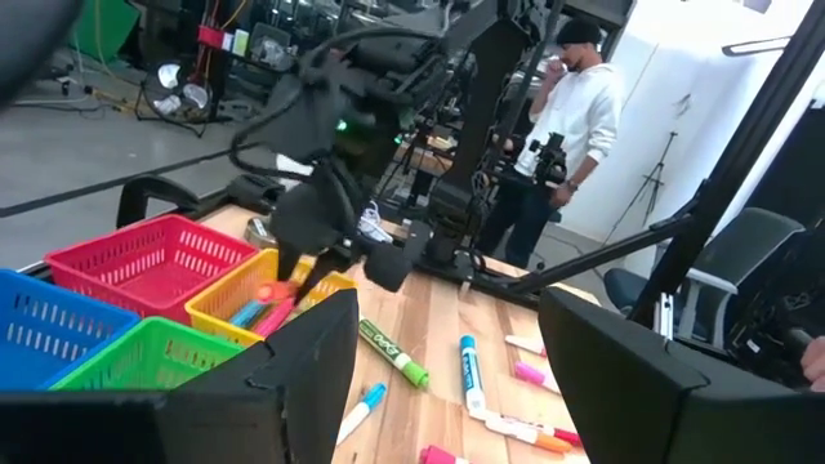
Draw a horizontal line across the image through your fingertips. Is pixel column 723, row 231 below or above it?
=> above
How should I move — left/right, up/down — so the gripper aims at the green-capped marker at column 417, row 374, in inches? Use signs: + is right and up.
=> [-0.4, -8.9]
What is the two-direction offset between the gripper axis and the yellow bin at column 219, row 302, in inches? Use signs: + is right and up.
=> [-7.6, -5.3]
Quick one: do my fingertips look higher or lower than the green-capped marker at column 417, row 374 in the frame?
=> higher
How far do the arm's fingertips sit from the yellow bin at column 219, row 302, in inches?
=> 13.4
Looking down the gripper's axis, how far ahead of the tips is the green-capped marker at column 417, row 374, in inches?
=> 10.2
